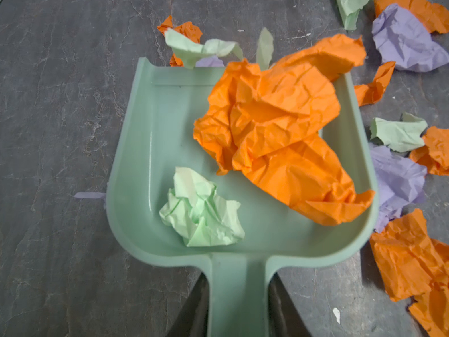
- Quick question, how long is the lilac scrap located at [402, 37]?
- ~8.2 cm
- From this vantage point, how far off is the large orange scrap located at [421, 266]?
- ~16.1 cm
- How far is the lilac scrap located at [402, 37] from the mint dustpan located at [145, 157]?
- ~29.3 cm
